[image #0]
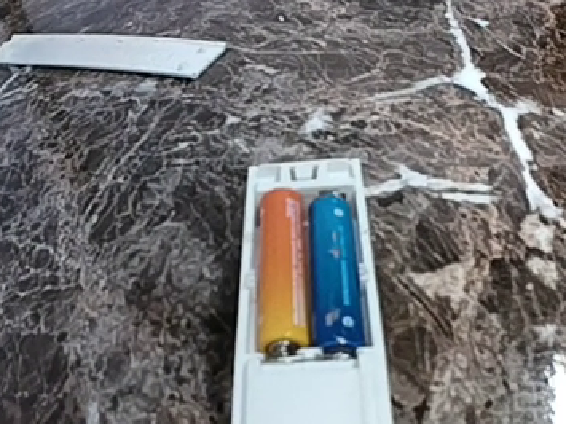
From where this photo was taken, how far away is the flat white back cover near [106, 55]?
25.0cm
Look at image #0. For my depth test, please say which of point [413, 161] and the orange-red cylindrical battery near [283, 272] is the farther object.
point [413, 161]
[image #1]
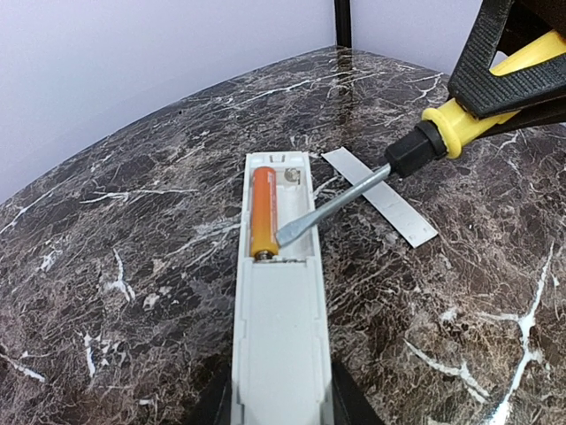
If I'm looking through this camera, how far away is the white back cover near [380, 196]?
27.0cm
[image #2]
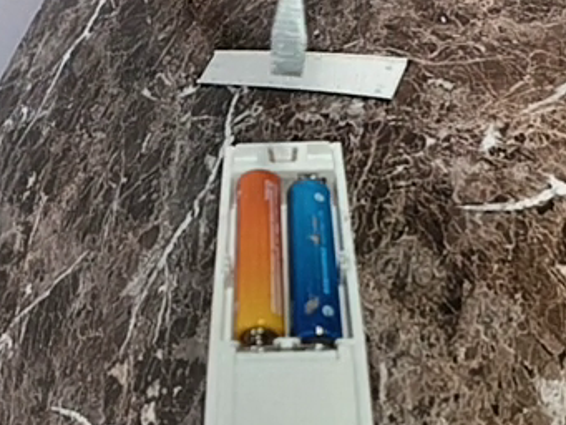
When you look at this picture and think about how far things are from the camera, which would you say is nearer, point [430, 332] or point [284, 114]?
point [430, 332]
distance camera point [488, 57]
28.7cm
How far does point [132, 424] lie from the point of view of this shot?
28.7cm
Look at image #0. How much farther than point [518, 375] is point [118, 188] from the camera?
6.3cm
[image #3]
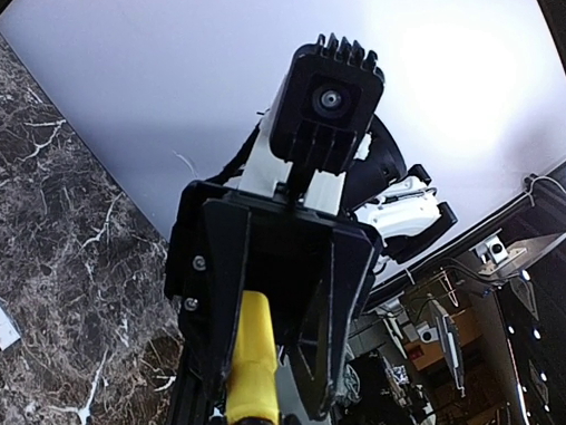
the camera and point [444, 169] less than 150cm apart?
yes
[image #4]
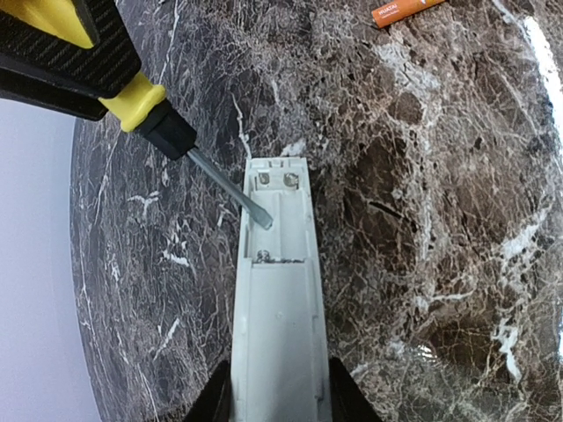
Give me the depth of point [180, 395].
24.6cm
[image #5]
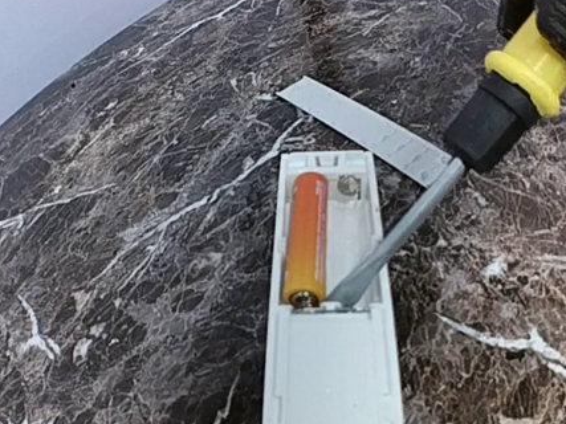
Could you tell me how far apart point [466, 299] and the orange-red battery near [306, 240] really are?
11.8cm
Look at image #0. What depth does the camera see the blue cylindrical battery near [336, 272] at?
11.4cm
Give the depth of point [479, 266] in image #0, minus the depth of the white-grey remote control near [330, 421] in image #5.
5.6cm
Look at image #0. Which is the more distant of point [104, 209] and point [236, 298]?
point [104, 209]
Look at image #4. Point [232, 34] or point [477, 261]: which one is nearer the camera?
point [477, 261]
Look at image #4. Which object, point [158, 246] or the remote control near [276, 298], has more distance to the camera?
point [158, 246]
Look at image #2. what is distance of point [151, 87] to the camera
42.1cm
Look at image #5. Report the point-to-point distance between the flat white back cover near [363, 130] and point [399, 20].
16.8cm
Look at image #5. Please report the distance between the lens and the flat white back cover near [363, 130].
28.7cm
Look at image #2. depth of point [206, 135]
36.3cm
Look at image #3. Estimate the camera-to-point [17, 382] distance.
27.6cm
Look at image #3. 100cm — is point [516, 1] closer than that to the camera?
yes
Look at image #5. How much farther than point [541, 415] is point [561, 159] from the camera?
8.4cm
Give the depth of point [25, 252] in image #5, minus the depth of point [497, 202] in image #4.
20.1cm
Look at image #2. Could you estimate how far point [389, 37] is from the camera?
32.8cm
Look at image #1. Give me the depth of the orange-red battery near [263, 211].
11.6cm
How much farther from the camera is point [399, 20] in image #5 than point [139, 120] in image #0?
17.9cm
